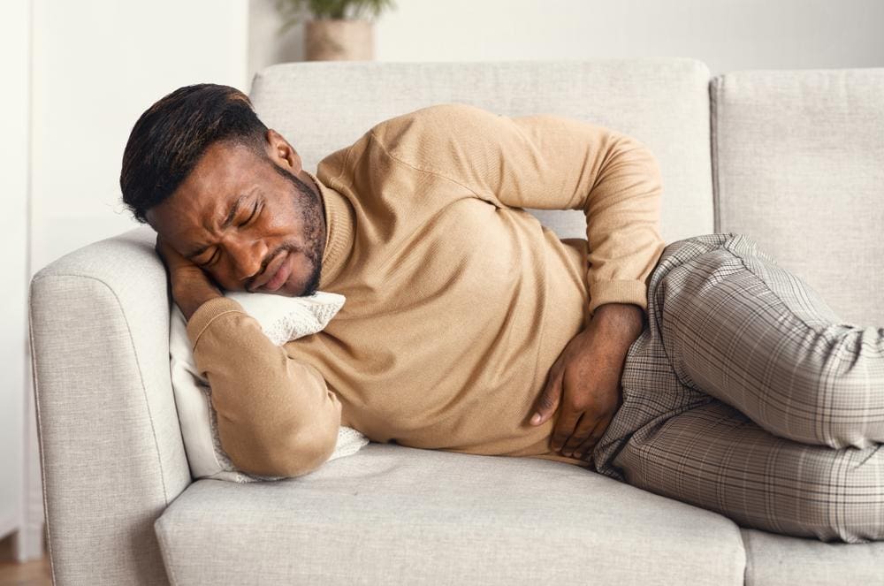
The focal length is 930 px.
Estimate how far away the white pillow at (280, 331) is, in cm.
128.4
